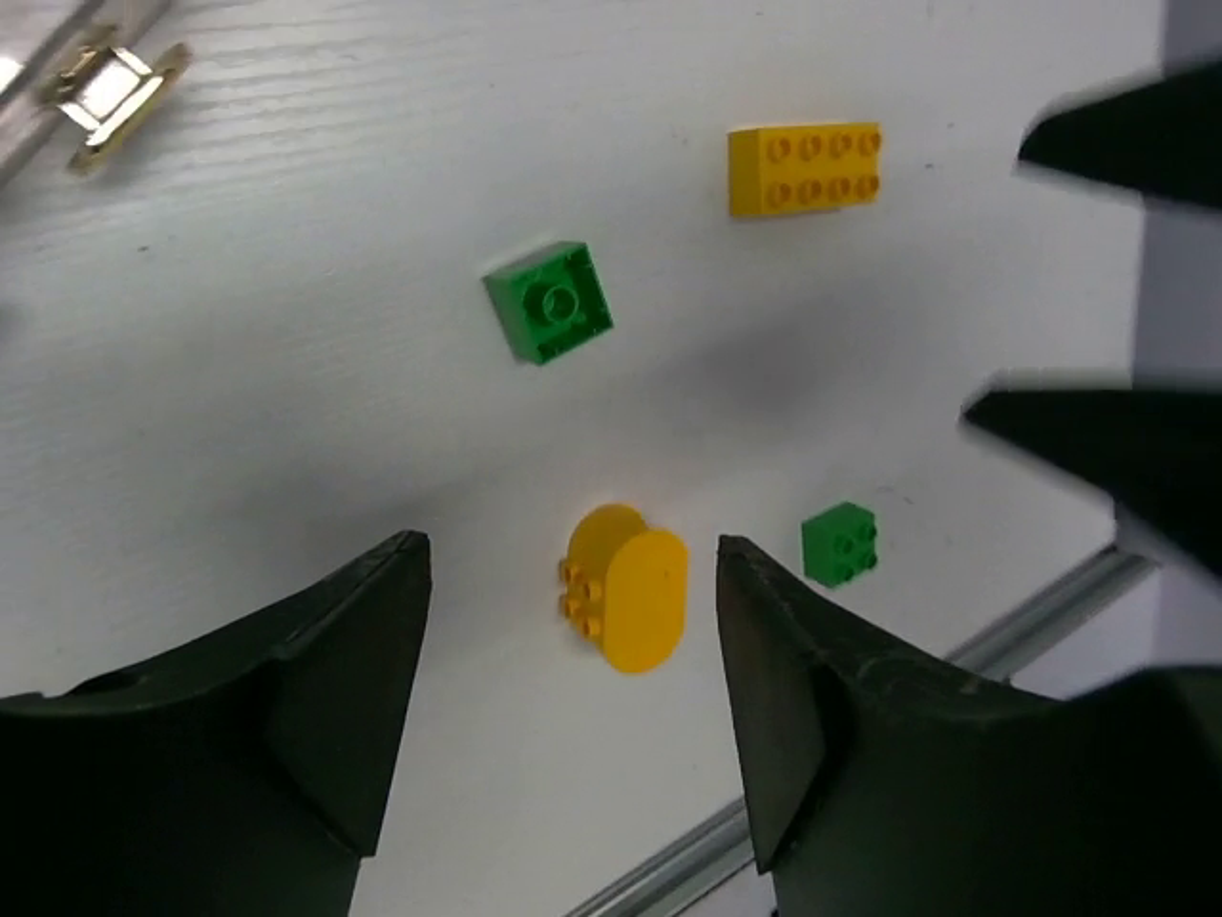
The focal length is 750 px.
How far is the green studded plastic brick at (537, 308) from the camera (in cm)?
25.5
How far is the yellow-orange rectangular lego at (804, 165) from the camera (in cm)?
27.7
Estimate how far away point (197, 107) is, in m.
0.205
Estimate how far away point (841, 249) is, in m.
0.335
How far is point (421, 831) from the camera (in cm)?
31.2
